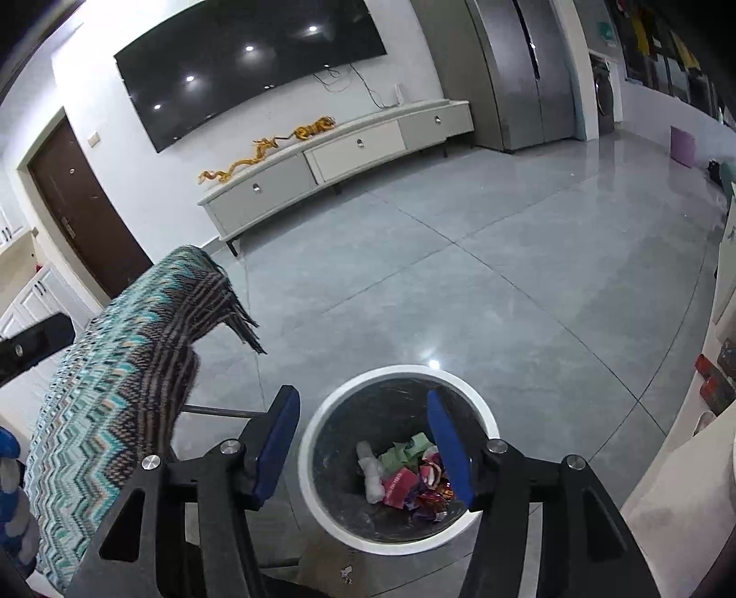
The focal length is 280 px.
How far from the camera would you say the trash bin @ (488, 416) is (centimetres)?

Roughly 29.3 cm

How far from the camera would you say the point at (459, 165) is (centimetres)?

Roughly 146.5 cm

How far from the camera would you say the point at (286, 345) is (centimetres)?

Roughly 88.0 cm

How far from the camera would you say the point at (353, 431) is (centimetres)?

Roughly 41.1 cm

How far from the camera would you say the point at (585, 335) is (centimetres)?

Roughly 56.4 cm

